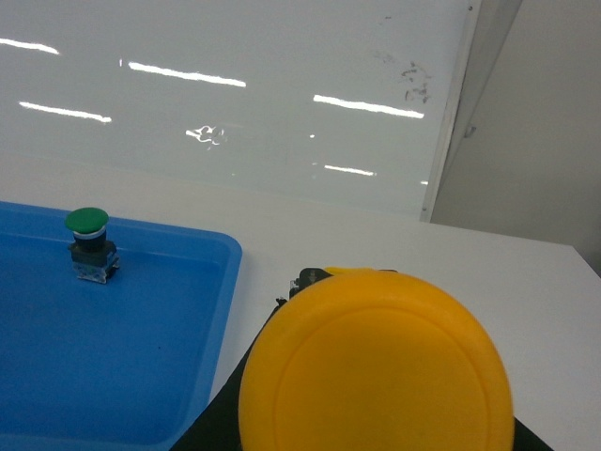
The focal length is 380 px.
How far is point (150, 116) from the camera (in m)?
0.580
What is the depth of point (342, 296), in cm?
6.4
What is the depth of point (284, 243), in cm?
51.0
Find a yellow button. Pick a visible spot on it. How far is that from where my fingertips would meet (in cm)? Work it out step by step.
Where the fingertips would meet: pixel (340, 324), depth: about 10.1 cm
Yellow button: pixel (376, 362), depth: about 6.0 cm
Ahead = object depth - fingertip depth = 6.0 - 10.1 = -4.1 cm
Right of the fingertips: about 0.2 cm
Down from the fingertips: about -0.3 cm
Distance = sqrt(ahead^2 + right^2 + down^2) = sqrt((-4.1)^2 + 0.2^2 + (-0.3)^2) = 4.1 cm
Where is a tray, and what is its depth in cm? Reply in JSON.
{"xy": [94, 347], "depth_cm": 34.4}
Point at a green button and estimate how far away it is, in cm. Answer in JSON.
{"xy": [92, 246], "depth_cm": 37.3}
